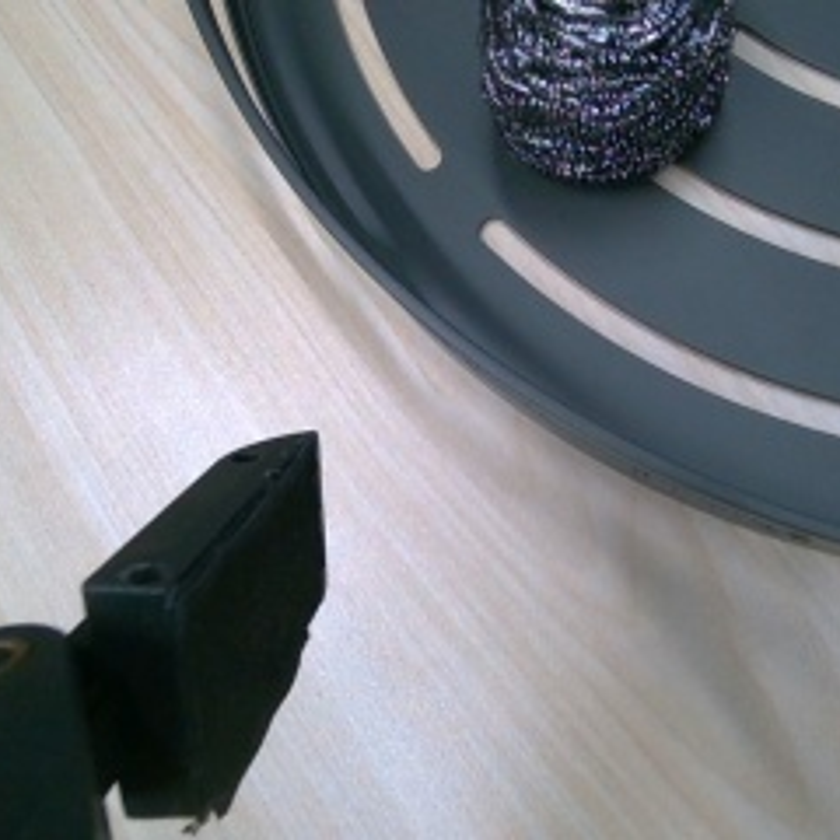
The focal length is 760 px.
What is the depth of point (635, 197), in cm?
19.0
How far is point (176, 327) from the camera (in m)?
0.20
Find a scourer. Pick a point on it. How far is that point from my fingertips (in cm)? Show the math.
Where the fingertips would meet: at (586, 478), depth ≈ 11.2 cm
Scourer: at (603, 82), depth ≈ 15.8 cm
Ahead = object depth − fingertip depth = 15.8 − 11.2 = 4.6 cm
Right of the fingertips ≈ 0.7 cm
Down from the fingertips ≈ -7.9 cm
Distance = √(ahead² + right² + down²) = √(4.6² + 0.7² + (-7.9)²) = 9.2 cm
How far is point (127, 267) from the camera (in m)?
0.21
